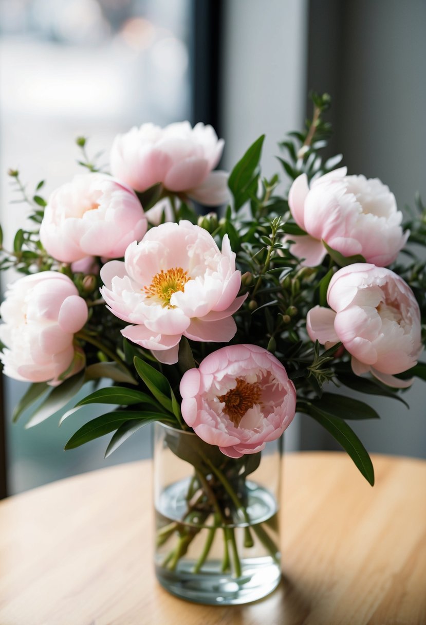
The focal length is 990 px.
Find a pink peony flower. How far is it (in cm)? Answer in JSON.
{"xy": [174, 289], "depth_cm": 88.5}
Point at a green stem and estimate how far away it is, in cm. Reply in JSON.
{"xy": [228, 489], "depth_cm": 100.5}
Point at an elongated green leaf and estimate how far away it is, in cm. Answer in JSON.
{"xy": [109, 425], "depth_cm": 92.6}
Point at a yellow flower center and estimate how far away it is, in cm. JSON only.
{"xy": [240, 400], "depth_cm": 87.3}
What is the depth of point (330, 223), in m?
0.916
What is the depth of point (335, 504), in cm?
128.1
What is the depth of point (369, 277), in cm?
87.1
